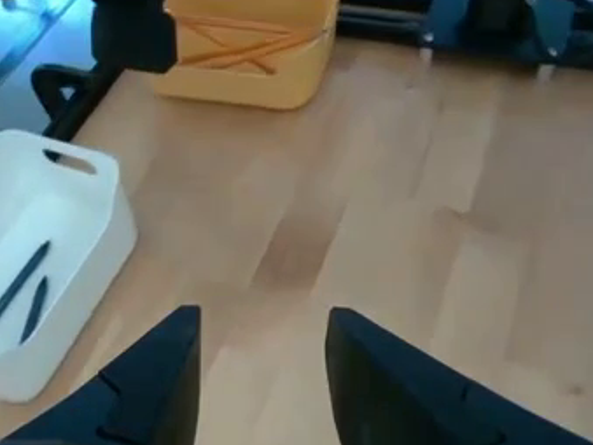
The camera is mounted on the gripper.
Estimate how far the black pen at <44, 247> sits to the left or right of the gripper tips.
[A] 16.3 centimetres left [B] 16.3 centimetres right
A
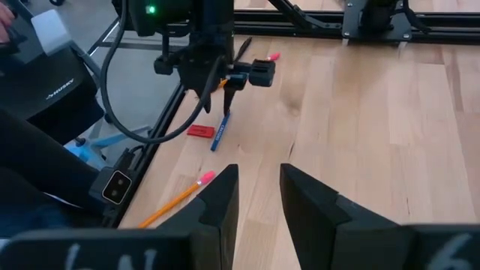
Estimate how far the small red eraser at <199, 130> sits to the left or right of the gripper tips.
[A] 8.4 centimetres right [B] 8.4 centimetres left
B
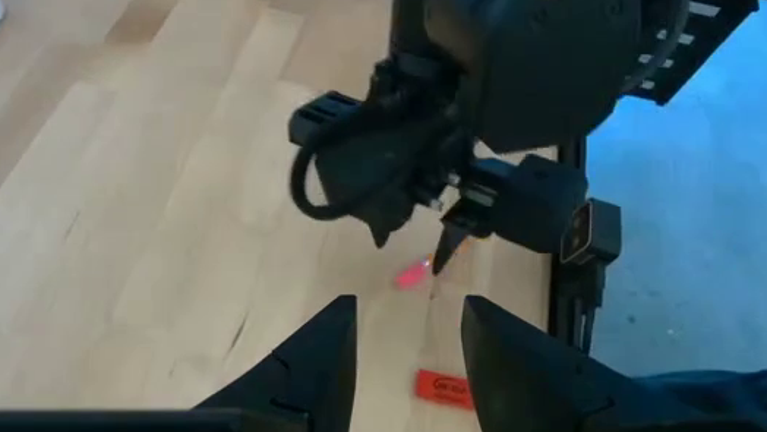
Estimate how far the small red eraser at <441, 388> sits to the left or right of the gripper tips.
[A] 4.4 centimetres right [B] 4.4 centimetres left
A
